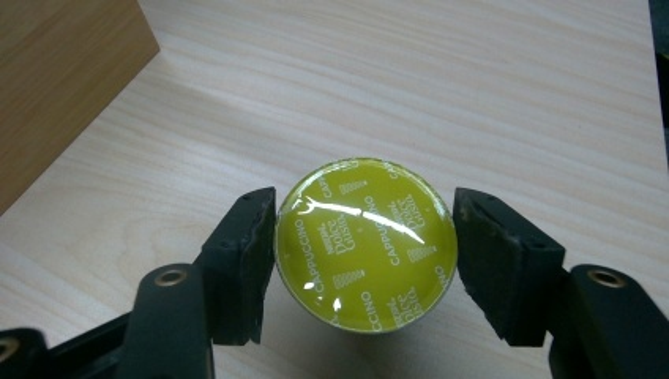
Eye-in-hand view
- If this photo were printed on thin paper and viewed from the back against a light, which side would the light tan wooden box at (78,43) be on, left or right?
- Right.
- If you stood where the camera is, facing the same way, which way, left or right, would you turn your head to look straight at the light tan wooden box at (78,43)?
- Left.
